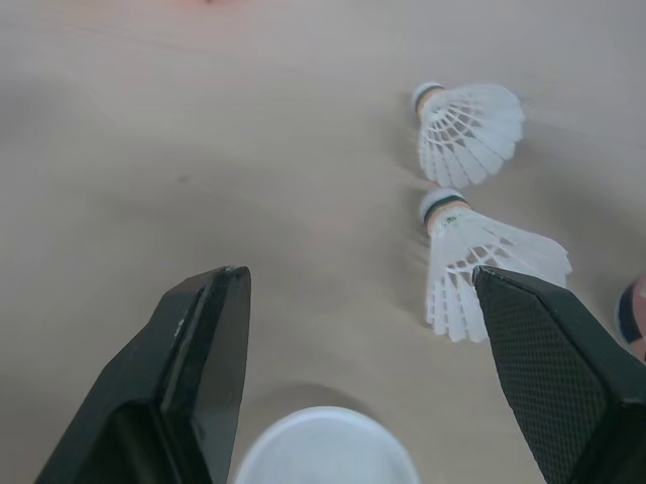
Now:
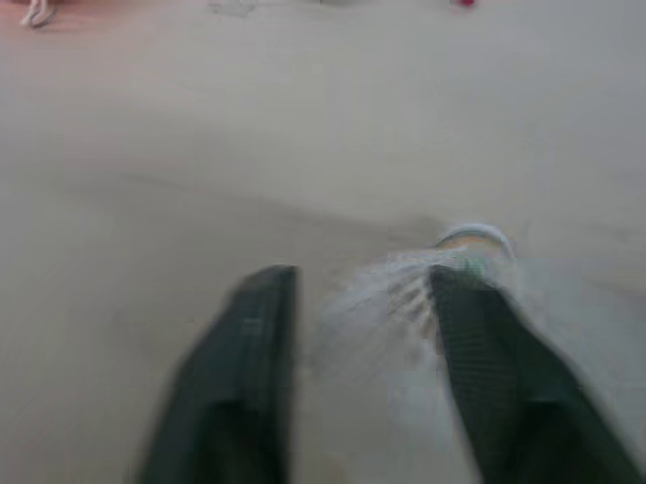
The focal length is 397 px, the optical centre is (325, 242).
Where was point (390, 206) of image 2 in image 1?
[406, 80]
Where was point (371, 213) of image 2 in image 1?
[397, 82]
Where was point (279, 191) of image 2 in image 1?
[355, 73]
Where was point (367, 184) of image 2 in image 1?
[396, 72]
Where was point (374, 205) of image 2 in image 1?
[399, 79]
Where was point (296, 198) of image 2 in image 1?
[363, 76]
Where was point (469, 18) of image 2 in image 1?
out of view
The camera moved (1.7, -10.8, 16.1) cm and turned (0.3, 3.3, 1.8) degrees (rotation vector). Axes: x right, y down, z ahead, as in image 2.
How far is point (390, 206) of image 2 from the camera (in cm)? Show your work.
Match in image 1: (406, 80)
Lens distortion: small
Without the rotation = (406, 80) rotated by (-0.3, -3.3, -1.8) degrees = (377, 82)
Parallax in y = 82 - 206 = -124 px
Pixels from centre = 82 - 242 = -160 px
Depth = (focal length * move down - pixels from centre * move ahead) / parallax = (397 * (-10.8) - (-160) * 16.1) / (-124) = (-4287.6 - (-2576)) / (-124) = -1711.6 / (-124) = 13.8 cm
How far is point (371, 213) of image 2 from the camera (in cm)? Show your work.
Match in image 1: (397, 82)
Lens distortion: small
Without the rotation = (397, 82) rotated by (-0.3, -3.3, -1.8) degrees = (369, 84)
Parallax in y = 84 - 213 = -129 px
Pixels from centre = 84 - 242 = -158 px
Depth = (focal length * move down - pixels from centre * move ahead) / parallax = (397 * (-10.8) - (-158) * 16.1) / (-129) = (-4287.6 - (-2543.8)) / (-129) = -1743.8 / (-129) = 13.5 cm
